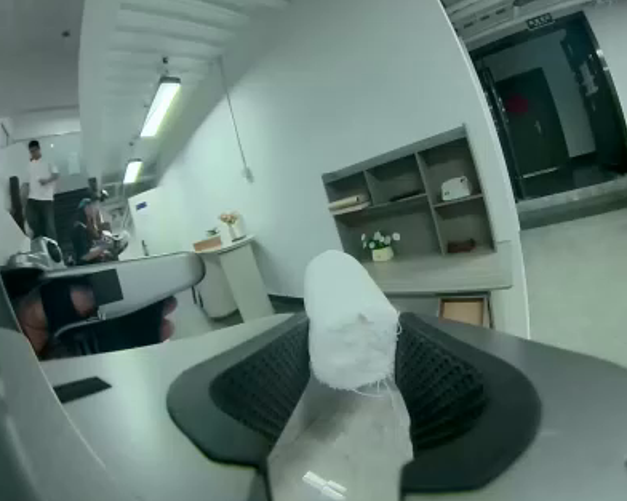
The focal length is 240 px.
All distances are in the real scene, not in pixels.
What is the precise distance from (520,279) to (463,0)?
274.7cm

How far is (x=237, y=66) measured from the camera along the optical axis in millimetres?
1754

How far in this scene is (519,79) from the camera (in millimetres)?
2256

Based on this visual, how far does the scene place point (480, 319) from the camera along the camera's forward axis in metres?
0.784

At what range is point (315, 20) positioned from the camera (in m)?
1.129

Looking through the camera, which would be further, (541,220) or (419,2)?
(541,220)

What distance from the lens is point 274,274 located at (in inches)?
91.30

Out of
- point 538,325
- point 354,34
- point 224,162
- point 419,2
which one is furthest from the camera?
point 224,162

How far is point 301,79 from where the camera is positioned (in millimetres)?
1369

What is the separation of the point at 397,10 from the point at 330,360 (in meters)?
1.529

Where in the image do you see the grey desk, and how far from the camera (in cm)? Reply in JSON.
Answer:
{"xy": [434, 272], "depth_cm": 97.1}

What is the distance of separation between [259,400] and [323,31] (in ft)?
5.772

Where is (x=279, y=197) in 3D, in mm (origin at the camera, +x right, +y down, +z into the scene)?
(-281, -412, 1903)

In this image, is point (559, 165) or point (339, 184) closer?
point (339, 184)

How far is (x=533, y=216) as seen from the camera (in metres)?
2.476

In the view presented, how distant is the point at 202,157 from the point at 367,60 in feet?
7.254

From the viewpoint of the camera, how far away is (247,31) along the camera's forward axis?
1.548 metres

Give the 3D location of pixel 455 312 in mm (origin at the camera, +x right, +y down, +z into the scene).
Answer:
(547, 271, 869)
